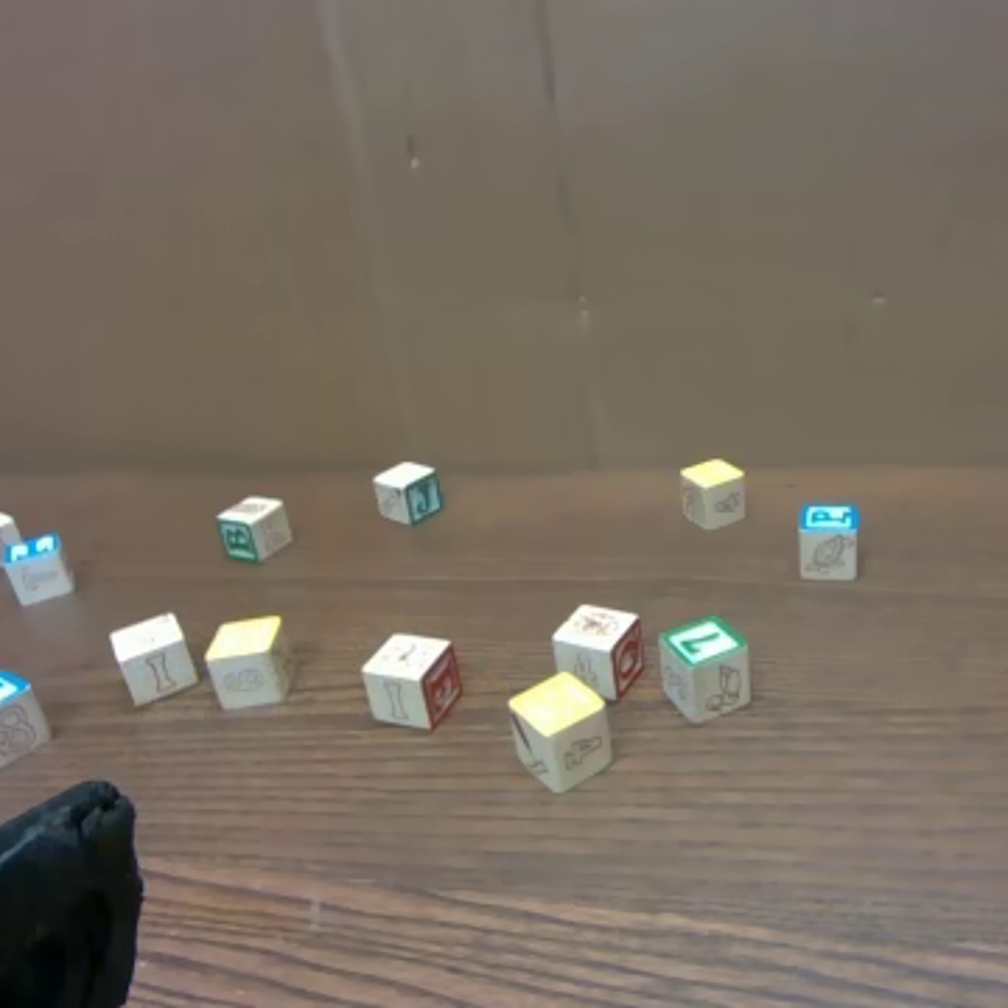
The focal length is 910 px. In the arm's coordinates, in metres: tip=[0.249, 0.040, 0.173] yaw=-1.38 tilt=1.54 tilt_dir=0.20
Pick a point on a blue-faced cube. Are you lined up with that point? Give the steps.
Blue-faced cube: pixel (827, 519)
Spot straight below the gripper: below the image
Gap right in the image ≈ 0.097 m
Gap up in the image ≈ 0.358 m
Image right, in the arm's axes = (cos(yaw), sin(yaw)) = (cos(-1.38), sin(-1.38)) = (0.190, -0.982)
Image up, in the arm's axes = (-sin(yaw), cos(yaw)) = (0.982, 0.190)
Move = gap right × image right + gap up × image up = 0.097 × (0.190, -0.982) + 0.358 × (0.982, 0.190) = (0.370, -0.027) m
Goal = tip + move = (0.249, 0.040) + (0.370, -0.027) = (0.619, 0.013) m
Distance to move = √(0.370² + (-0.027)²) = 0.371 m
Lined up (within 0.02 m)? 0.371 ≥ 0.02, so no
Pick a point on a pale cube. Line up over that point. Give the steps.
Pale cube: pixel (704, 645)
Spot straight below the gripper: below the image
Gap right in the image ≈ 0.023 m
Gap up in the image ≈ 0.254 m
Image right, in the arm's axes = (cos(yaw), sin(yaw)) = (cos(-1.38), sin(-1.38)) = (0.190, -0.982)
Image up, in the arm's axes = (-sin(yaw), cos(yaw)) = (0.982, 0.190)
Move = gap right × image right + gap up × image up = 0.023 × (0.190, -0.982) + 0.254 × (0.982, 0.190) = (0.254, 0.026) m
Goal = tip + move = (0.249, 0.040) + (0.254, 0.026) = (0.503, 0.066) m
Distance to move = √(0.254² + 0.026²) = 0.255 m
Already lined up (within 0.02 m)? 0.255 ≥ 0.02, so no
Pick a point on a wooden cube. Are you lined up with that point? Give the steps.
Wooden cube: pixel (558, 709)
Spot straight below the gripper: below the image
Gap right in the image ≈ -0.038 m
Gap up in the image ≈ 0.220 m
Image right, in the arm's axes = (cos(yaw), sin(yaw)) = (cos(-1.38), sin(-1.38)) = (0.190, -0.982)
Image up, in the arm's axes = (-sin(yaw), cos(yaw)) = (0.982, 0.190)
Move = gap right × image right + gap up × image up = -0.038 × (0.190, -0.982) + 0.220 × (0.982, 0.190) = (0.209, 0.079) m
Goal = tip + move = (0.249, 0.040) + (0.209, 0.079) = (0.458, 0.119) m
Distance to move = √(0.209² + 0.079²) = 0.223 m
Lined up (within 0.02 m)? 0.223 ≥ 0.02, so no
